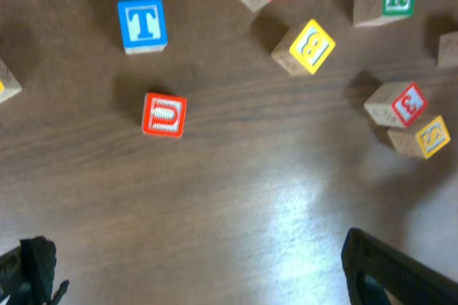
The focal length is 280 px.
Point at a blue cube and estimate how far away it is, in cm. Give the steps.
Position in the image: (143, 28)
Endpoints: (121, 28), (164, 23)
Size in pixels = √((164 - 121)² + (28 - 23)²) = 43 px
True size ≈ 3.0 cm
Distance = focal length × true size / size in pixels = 280 × 3.0 / 43 = 19.5 cm
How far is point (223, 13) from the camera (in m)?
0.229
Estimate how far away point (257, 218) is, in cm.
27.5
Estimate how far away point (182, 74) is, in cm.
23.3
